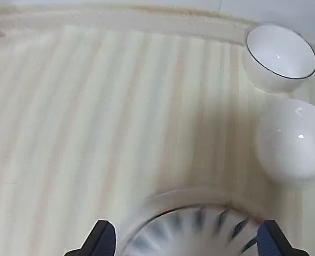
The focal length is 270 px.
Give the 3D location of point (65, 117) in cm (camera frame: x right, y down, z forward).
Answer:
(-12.7, -1.5, 35.5)

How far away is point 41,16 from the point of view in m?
0.428

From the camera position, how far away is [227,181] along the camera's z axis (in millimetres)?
313

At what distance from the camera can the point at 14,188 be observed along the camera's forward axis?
30.6cm

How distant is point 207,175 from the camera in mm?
317

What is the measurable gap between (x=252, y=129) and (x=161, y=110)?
12.6cm

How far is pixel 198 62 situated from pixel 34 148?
10.55 inches

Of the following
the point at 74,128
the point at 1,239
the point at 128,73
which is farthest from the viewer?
the point at 128,73

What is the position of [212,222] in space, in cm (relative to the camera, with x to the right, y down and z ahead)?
(5.6, 9.8, 26.3)

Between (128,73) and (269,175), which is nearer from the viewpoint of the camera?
(269,175)

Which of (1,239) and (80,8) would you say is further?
(80,8)

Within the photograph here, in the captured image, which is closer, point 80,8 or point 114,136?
point 114,136

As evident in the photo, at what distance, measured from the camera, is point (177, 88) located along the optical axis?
1.241ft

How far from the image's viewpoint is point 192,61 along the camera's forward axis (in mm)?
403

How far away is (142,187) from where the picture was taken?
1.012 feet

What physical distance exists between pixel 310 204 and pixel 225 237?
0.436 ft

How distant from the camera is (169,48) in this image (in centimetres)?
41.6

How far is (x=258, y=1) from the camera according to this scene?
0.360 m

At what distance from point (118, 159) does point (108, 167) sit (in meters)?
0.017

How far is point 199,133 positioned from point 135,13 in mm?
226

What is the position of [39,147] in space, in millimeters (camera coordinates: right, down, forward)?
(-158, 23, 334)

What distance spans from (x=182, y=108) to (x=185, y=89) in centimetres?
3.3

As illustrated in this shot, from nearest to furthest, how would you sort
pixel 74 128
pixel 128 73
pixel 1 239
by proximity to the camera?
pixel 1 239 → pixel 74 128 → pixel 128 73
